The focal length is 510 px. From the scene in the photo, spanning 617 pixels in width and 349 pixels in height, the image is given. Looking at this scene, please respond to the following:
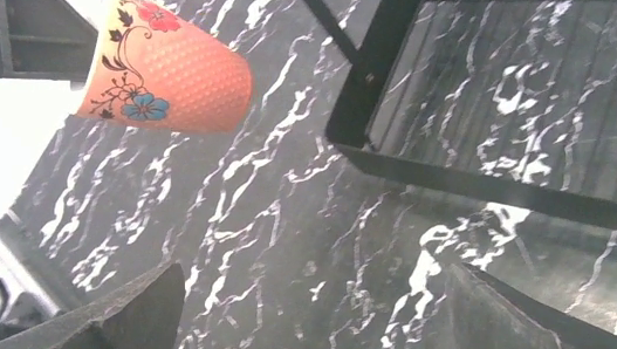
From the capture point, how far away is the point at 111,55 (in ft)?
0.935

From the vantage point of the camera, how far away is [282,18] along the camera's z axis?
53.9 cm

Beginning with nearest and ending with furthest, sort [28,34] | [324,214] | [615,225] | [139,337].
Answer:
1. [139,337]
2. [615,225]
3. [28,34]
4. [324,214]

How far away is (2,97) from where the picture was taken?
71.7cm

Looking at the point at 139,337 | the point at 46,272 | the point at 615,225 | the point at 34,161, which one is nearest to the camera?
the point at 139,337

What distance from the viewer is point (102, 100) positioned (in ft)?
0.975

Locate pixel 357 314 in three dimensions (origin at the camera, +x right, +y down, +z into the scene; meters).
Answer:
(0.035, 0.100, 0.357)

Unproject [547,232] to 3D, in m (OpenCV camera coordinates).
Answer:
(0.150, 0.036, 0.311)

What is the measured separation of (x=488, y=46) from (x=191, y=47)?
0.223 m

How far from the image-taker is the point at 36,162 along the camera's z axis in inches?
27.63

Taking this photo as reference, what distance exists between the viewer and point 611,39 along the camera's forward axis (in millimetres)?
341

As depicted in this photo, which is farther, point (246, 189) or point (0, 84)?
point (0, 84)

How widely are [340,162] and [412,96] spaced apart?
79mm

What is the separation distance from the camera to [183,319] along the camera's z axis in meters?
0.443

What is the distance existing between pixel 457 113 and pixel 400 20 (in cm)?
8.4

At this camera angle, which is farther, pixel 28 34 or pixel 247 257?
pixel 247 257

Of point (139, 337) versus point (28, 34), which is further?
point (28, 34)

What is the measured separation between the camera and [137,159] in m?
0.576

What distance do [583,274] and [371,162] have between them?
147mm

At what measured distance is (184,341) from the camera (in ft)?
1.417

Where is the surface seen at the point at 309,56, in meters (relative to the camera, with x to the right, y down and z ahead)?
(0.002, -0.112, 0.494)

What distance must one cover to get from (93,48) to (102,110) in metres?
0.058

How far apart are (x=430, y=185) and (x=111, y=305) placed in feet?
0.856
